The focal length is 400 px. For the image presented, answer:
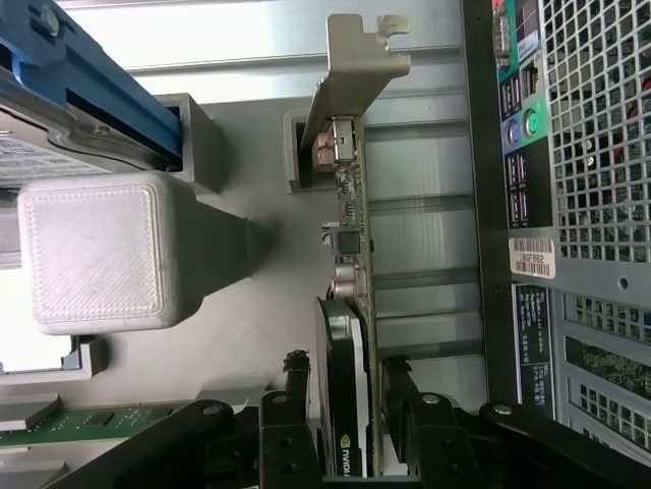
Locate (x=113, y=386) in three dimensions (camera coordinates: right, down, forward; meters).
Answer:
(-0.111, 0.072, 0.209)

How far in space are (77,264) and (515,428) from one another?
0.322 ft

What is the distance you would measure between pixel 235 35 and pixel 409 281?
161mm

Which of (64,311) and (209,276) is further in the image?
(209,276)

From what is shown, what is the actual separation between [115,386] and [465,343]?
188mm

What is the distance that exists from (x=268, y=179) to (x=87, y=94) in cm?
11.3

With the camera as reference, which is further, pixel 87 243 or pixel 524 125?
pixel 524 125

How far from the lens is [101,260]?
0.069 metres

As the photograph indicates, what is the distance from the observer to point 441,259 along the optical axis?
0.216 meters

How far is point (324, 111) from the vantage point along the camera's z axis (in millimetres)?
120

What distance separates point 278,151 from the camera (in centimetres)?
21.1

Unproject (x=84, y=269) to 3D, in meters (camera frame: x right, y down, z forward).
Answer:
(-0.042, 0.003, 0.069)

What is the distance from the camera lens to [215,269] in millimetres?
110

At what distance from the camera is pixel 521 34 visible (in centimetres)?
17.2

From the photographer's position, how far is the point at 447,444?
0.084m

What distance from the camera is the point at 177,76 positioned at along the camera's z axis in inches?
8.39

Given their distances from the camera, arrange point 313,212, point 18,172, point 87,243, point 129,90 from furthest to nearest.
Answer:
1. point 313,212
2. point 18,172
3. point 129,90
4. point 87,243

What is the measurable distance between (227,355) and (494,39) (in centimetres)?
20.5

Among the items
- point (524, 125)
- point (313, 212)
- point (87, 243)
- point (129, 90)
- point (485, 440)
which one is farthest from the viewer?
point (313, 212)

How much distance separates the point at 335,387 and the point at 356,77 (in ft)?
0.315

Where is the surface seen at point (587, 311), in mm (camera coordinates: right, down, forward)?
(116, 27, 176)

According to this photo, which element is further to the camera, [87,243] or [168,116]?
[168,116]

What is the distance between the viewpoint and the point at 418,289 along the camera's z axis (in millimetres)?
217
